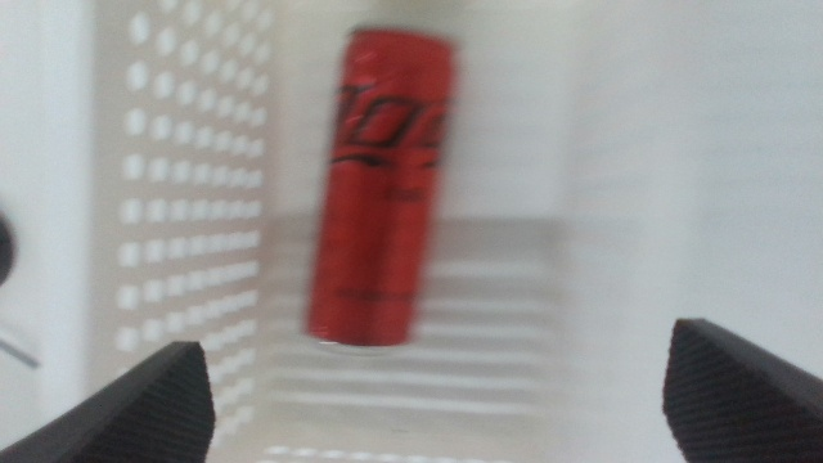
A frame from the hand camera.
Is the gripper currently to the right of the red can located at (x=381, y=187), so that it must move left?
Yes
